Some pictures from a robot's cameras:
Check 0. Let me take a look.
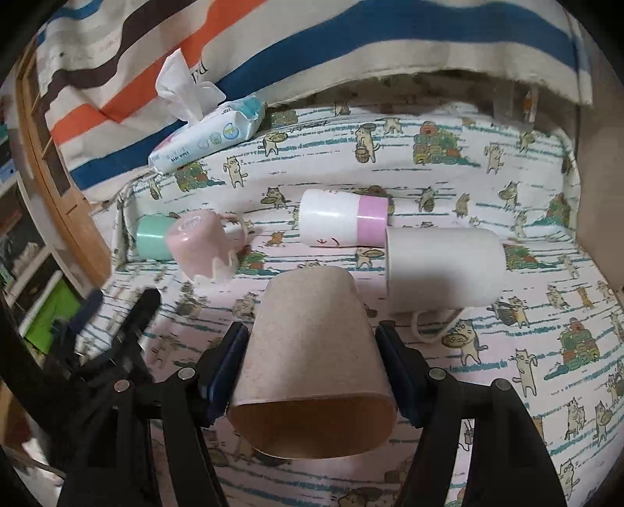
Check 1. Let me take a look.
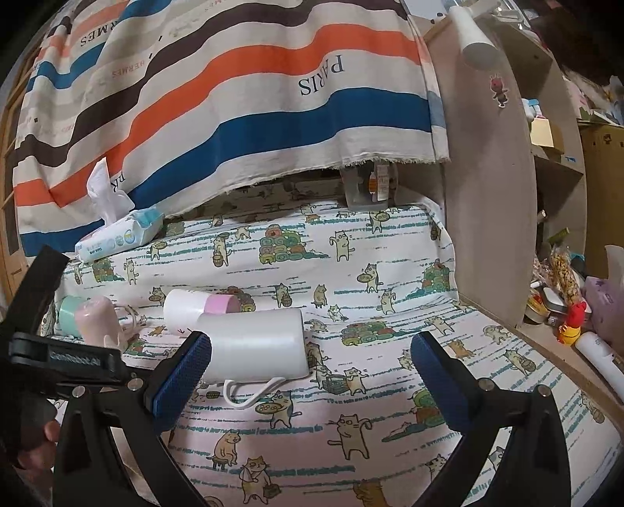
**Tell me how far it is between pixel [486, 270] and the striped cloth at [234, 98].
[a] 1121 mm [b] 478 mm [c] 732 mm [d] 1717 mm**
b

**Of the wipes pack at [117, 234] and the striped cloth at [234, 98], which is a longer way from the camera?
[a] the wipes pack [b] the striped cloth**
a

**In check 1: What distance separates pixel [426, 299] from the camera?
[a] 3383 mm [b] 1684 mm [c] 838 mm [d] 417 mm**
d

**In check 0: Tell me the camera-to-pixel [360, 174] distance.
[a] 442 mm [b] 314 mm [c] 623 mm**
b

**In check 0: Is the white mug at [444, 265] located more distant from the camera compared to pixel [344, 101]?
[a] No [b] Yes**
a

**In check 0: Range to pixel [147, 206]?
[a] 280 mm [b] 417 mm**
b

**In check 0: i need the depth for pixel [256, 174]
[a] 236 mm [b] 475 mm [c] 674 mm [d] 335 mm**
d

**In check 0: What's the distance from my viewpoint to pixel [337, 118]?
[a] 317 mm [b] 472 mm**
a

